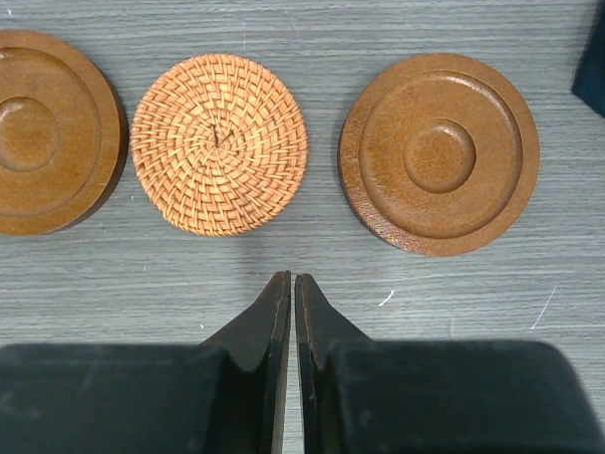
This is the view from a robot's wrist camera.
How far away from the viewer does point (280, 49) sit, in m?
Roughly 0.222 m.
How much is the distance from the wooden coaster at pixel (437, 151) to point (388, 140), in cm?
Approximately 2.9 cm.
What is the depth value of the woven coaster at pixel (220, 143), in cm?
I'd say 21.6 cm.
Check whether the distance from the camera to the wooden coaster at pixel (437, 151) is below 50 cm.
Yes.
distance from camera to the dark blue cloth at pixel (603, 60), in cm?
Maybe 21.7 cm.
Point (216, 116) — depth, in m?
Roughly 0.217 m from the viewpoint.
